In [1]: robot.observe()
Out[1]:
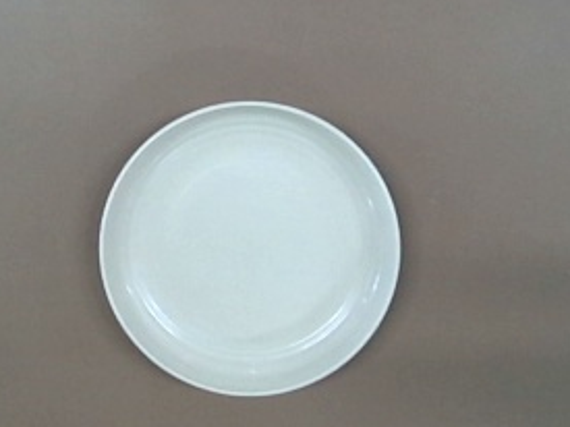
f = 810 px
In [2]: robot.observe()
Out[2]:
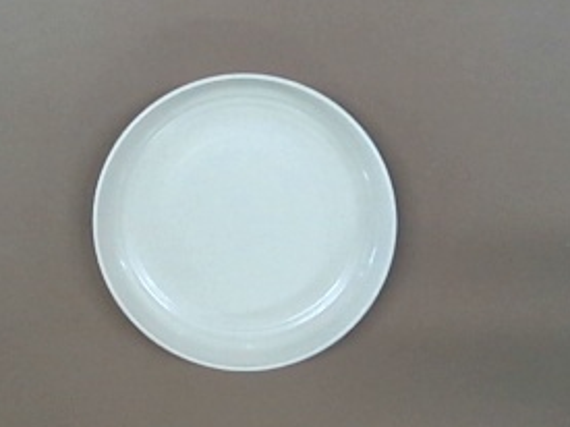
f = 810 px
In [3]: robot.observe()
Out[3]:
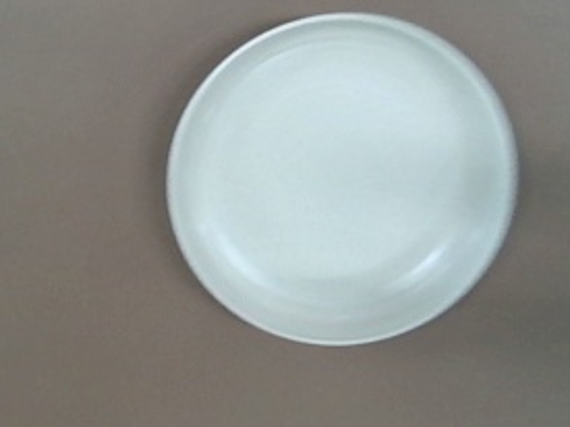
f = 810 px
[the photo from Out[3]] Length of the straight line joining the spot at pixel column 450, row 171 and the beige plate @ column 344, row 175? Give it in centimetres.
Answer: 6.2 cm
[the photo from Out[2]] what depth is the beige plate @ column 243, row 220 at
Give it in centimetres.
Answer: 54.2 cm
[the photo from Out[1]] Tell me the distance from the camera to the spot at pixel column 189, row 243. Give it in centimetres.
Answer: 54.5 cm
